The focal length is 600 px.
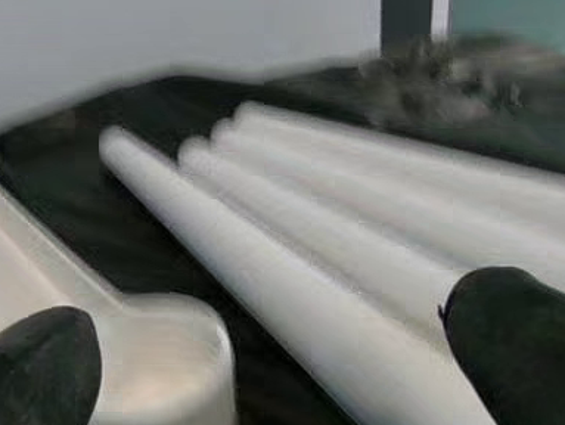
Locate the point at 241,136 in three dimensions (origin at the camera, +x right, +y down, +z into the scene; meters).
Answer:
(-0.024, -0.043, 0.350)

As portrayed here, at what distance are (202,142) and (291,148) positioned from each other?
0.261ft

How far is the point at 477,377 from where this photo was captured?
9.6 centimetres

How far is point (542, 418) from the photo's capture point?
79mm

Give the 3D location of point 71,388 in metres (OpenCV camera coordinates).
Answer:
(-0.031, 0.026, 0.085)

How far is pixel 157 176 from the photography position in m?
0.30

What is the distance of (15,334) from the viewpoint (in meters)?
0.08

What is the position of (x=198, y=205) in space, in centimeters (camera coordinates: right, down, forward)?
(-3.8, -0.3, 26.5)

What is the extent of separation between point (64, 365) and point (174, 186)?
0.21m

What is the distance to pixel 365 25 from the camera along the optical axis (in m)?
0.72

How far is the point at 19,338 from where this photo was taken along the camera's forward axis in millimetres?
78

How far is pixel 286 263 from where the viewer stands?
0.703 feet

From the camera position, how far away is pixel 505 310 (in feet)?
0.30

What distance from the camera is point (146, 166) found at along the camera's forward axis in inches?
12.26
